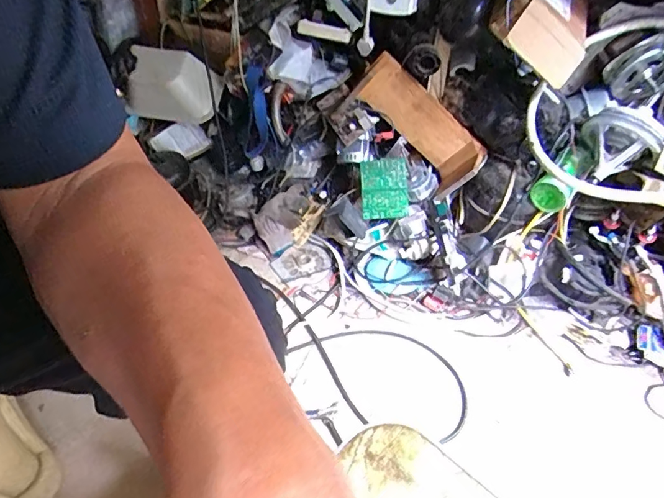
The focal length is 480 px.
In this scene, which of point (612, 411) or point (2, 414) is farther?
point (612, 411)

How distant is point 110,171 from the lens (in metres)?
0.26

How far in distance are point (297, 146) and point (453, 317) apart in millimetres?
489

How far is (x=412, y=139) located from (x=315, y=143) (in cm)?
21.5

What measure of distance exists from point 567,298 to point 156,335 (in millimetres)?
951

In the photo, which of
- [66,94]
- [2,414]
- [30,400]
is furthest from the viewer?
[30,400]

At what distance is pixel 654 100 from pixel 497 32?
1.080ft

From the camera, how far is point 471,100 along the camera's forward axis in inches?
38.40

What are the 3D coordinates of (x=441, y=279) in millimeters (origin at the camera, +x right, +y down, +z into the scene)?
(227, 64, 986)

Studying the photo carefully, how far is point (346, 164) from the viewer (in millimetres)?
1047

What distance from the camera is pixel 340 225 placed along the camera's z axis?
1.01 metres

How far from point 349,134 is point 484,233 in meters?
0.36

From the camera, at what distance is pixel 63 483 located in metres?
0.71

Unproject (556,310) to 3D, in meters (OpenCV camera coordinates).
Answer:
(0.454, 0.125, 0.961)

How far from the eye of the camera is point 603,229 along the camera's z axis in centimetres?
95.6

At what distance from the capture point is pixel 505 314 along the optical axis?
966mm

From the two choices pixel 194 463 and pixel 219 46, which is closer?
pixel 194 463

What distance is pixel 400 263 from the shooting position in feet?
3.32

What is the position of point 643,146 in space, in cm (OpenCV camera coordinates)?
(52.5, -17.2, 80.0)

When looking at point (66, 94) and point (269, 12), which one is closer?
point (66, 94)

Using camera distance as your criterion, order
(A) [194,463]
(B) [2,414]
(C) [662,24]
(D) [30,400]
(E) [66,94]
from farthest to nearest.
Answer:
(C) [662,24] → (D) [30,400] → (B) [2,414] → (E) [66,94] → (A) [194,463]

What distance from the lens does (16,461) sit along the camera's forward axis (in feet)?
2.10

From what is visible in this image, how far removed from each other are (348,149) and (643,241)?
61.7 cm
